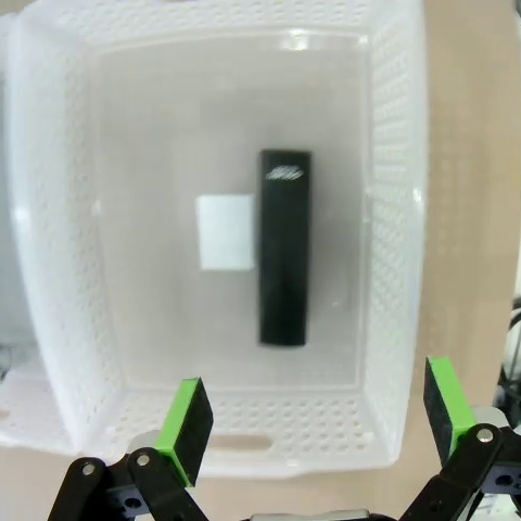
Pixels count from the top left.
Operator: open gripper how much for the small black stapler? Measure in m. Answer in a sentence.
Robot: To fit around the small black stapler, the fingers should spread 0.029 metres.
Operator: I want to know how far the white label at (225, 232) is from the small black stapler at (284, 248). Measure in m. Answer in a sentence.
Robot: The segment joining the white label and the small black stapler has a length of 0.060 metres.
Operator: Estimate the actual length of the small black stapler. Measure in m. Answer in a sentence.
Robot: The overall length of the small black stapler works out to 0.109 metres.
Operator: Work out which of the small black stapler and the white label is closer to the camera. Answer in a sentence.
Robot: Of the small black stapler and the white label, the camera is closer to the small black stapler.
